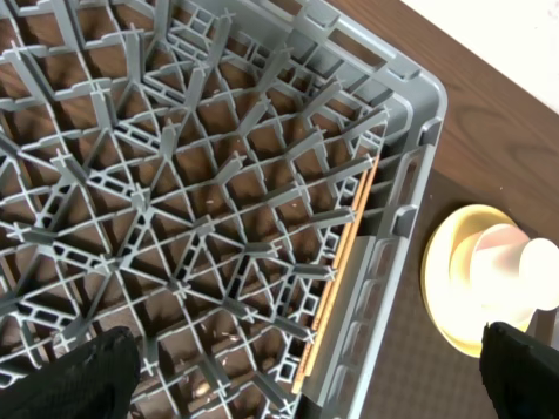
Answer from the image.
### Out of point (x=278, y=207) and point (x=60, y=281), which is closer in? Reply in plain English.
Point (x=60, y=281) is closer.

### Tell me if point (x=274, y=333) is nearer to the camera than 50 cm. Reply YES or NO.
YES

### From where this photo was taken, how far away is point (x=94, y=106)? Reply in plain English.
It's 33 cm away.

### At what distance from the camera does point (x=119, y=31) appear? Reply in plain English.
Close to 36 cm.

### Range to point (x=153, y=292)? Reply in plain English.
Around 34 cm.

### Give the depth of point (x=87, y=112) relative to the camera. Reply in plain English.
I'd estimate 35 cm.

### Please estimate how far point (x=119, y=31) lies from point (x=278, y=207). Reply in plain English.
About 22 cm, straight-line.

